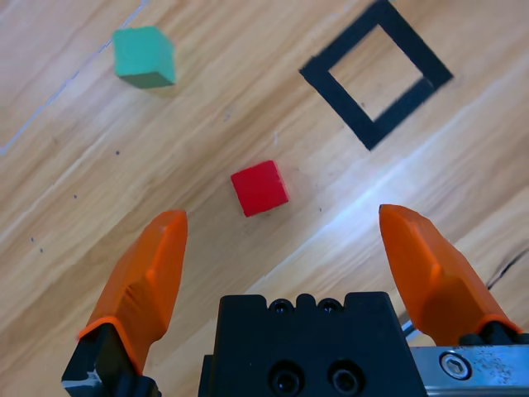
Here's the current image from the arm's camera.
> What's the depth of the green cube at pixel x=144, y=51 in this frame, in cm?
28.3 cm
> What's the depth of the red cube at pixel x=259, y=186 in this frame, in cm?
28.2 cm
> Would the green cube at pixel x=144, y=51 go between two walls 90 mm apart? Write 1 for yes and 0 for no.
1
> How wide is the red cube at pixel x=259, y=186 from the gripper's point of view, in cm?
4.1 cm
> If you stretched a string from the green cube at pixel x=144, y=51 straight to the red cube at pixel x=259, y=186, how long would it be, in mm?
156 mm
